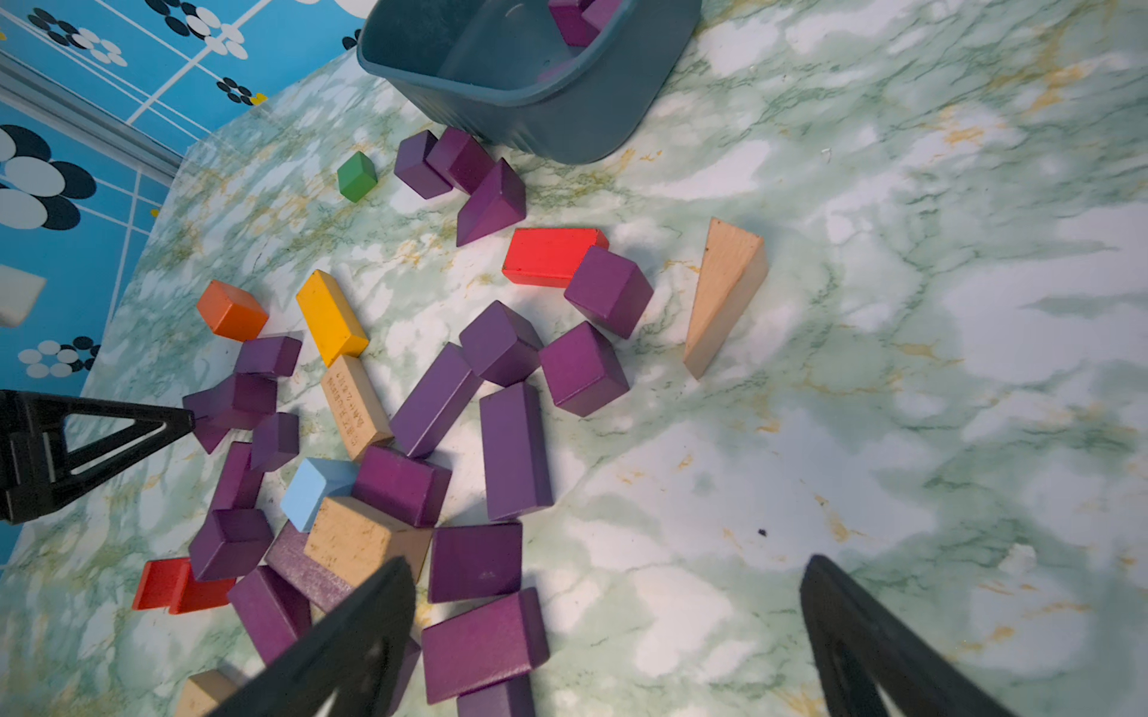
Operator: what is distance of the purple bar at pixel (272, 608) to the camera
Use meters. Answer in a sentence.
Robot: The camera is separated from the purple bar at pixel (272, 608) by 0.226 m.
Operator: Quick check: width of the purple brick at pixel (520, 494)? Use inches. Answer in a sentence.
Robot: From the image, the width of the purple brick at pixel (520, 494) is estimated at 1.3 in.
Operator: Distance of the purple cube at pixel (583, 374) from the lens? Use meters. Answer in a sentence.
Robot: The z-distance from the camera to the purple cube at pixel (583, 374) is 0.180 m.
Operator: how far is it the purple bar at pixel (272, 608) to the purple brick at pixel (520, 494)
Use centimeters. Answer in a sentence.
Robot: The estimated distance from the purple brick at pixel (520, 494) to the purple bar at pixel (272, 608) is 16.8 cm.
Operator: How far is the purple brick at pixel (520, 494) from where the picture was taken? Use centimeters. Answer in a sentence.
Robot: From where the picture was taken, the purple brick at pixel (520, 494) is about 19.1 cm away.
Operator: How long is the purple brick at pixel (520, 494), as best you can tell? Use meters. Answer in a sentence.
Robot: End to end, the purple brick at pixel (520, 494) spans about 0.060 m.
